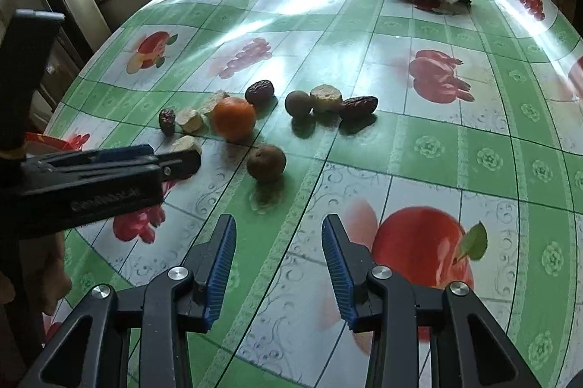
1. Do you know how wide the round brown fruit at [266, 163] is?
Around 2.4 centimeters across.
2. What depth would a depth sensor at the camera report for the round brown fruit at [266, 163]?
I'd estimate 16.9 centimeters.
